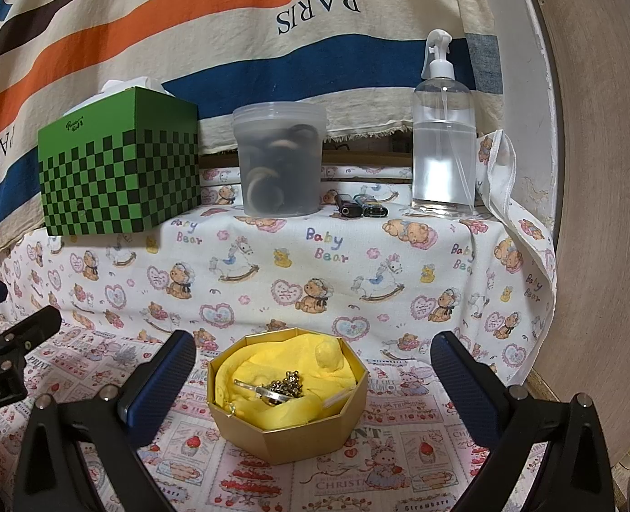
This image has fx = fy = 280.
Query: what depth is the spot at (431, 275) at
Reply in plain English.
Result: 23.8 centimetres from the camera.
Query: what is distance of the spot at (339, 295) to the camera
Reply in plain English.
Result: About 24.9 centimetres from the camera.
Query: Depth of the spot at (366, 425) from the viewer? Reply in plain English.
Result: I'd say 18.2 centimetres.
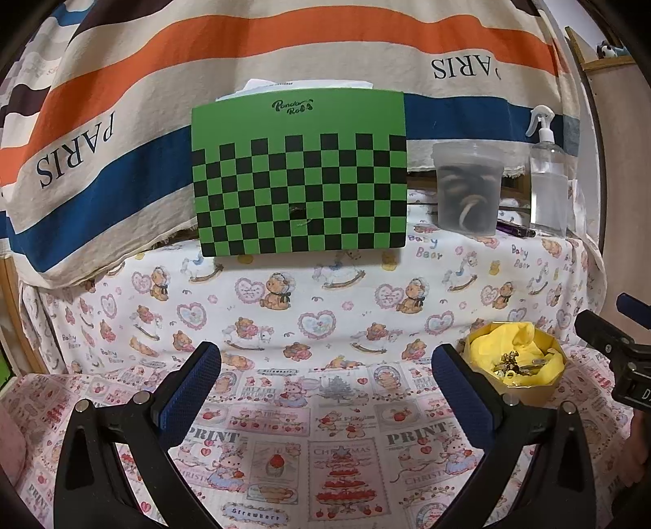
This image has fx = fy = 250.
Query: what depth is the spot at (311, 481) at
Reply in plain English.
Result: 13.2 centimetres from the camera.
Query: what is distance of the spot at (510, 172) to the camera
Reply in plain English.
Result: About 26.8 centimetres from the camera.
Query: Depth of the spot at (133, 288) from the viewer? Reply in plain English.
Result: I'd say 22.4 centimetres.
